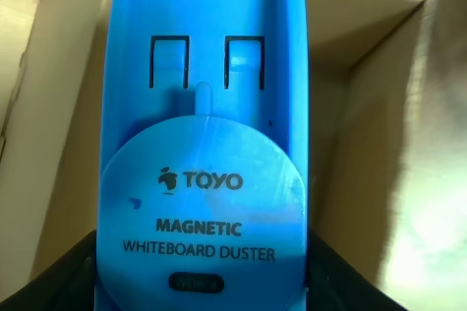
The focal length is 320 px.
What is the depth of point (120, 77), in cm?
8.6
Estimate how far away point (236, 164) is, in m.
0.074
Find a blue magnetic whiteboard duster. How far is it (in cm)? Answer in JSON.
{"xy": [203, 228], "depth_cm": 7.4}
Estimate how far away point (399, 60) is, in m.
0.148
